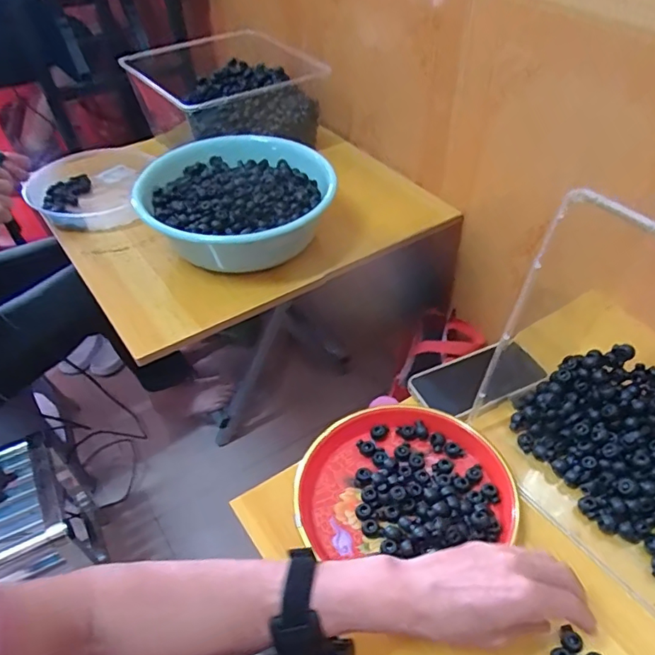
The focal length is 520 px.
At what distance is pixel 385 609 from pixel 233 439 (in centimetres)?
84.4

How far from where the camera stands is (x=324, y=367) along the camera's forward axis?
4.044 ft

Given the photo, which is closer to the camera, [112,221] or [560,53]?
[560,53]

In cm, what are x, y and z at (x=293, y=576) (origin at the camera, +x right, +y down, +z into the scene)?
(-2.5, 18.2, 36.3)

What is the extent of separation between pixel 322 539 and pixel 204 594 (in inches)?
6.99

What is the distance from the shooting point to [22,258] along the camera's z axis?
3.033 ft

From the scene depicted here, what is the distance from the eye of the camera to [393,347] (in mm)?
1187

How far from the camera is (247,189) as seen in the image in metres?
0.823

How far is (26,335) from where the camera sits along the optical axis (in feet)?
2.834

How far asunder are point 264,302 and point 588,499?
1.600ft

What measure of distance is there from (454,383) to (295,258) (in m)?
0.326

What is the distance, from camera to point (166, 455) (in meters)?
1.134

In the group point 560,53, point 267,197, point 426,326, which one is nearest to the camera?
point 560,53

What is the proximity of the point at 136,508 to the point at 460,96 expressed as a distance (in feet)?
3.124

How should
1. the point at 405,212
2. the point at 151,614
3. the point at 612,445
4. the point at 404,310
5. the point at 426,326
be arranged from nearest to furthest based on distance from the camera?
the point at 151,614 < the point at 612,445 < the point at 405,212 < the point at 426,326 < the point at 404,310

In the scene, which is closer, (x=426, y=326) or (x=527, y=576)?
(x=527, y=576)

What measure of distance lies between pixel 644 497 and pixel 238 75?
105.9cm

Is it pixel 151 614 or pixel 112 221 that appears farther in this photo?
pixel 112 221

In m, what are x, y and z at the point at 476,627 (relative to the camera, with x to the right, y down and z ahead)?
(0.105, 0.212, 0.342)

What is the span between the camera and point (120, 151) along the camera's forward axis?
1.049m

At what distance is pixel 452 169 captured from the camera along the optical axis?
92.1cm

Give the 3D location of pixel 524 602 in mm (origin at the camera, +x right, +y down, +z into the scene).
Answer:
(138, 192, 339)

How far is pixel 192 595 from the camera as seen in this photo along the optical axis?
342mm
